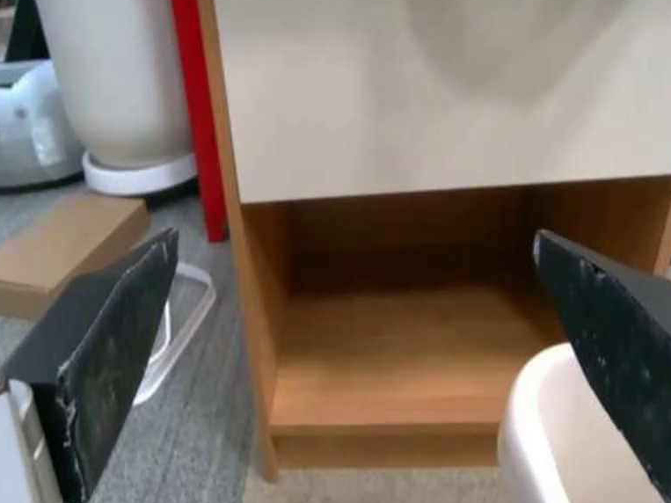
Order the surface at (220, 360) and the surface at (535, 152) by distance to the camera: which is closest?
surface at (535, 152)
Find the depth of the surface at (620, 114). Give it in inches. Leave out the unit.
13.0
Tell me how far into the scene the surface at (353, 357) sits, measured from the camera. Give it in inches. Leave out the unit.
21.3
Give me the depth of the surface at (18, 261). Give it in inches. Leave out the unit.
30.8
Estimate how far from the lens the surface at (318, 458) is. Give it in inches. Leave out the unit.
19.8
Given 7.6 in, is the surface at (339, 411) nearer the camera than that?
No.
What's the straight distance from the surface at (353, 357) over to the surface at (339, 411)? Give it in inches. Leave out the unit.
2.8
